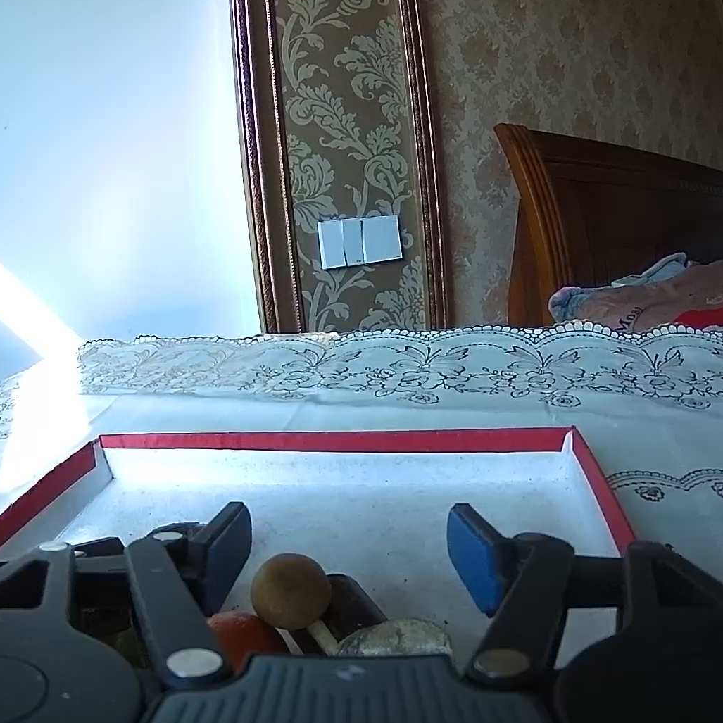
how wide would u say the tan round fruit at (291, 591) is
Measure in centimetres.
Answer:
2.8 cm.
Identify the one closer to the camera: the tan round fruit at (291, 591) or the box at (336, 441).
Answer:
The tan round fruit.
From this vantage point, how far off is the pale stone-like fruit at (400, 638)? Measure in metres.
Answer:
0.162 m.
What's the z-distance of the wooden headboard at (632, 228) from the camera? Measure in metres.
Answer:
1.287 m.
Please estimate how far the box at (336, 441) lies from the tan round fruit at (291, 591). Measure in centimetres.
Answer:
15.1 cm.
